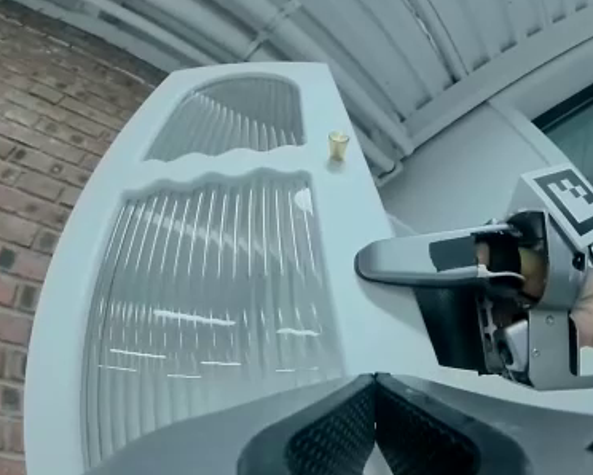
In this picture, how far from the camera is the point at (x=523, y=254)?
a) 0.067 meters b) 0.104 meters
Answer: b) 0.104 meters
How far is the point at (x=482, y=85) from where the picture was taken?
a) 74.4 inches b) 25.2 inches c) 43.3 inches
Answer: c) 43.3 inches
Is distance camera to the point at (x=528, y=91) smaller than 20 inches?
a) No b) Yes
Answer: a) No
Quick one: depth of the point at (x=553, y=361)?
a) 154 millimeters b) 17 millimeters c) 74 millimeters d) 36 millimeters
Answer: c) 74 millimeters
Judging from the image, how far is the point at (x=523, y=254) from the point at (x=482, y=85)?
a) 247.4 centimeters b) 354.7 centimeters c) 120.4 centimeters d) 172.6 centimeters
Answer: d) 172.6 centimeters
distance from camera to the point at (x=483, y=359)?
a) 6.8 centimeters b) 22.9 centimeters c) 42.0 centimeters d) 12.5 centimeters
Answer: d) 12.5 centimeters
